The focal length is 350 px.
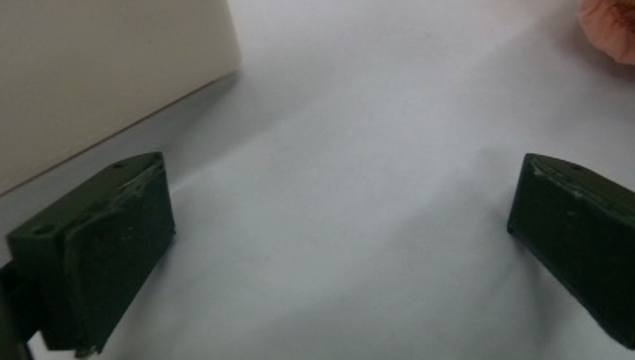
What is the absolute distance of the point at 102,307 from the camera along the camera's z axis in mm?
62

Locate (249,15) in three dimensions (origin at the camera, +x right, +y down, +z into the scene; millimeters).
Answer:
(-24, -59, 125)

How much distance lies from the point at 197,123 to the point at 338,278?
0.057 metres

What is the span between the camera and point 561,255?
72mm

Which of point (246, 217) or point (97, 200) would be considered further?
point (246, 217)

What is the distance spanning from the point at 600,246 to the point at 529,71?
78mm

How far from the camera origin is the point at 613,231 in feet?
0.199

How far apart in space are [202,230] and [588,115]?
114 mm

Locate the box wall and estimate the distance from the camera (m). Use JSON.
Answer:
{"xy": [97, 68], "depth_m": 0.080}

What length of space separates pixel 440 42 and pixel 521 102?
0.115 ft

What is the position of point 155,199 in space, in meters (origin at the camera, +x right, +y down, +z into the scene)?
(-0.035, 0.004, 0.077)

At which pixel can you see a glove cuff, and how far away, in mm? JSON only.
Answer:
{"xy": [626, 21], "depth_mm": 110}

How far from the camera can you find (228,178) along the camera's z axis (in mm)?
93

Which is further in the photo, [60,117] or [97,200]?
[60,117]

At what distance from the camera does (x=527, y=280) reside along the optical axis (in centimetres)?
8.3

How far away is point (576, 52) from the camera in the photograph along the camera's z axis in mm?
123

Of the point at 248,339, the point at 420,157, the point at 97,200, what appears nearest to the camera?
the point at 97,200

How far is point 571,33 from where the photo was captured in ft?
0.417

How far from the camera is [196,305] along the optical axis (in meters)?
0.079
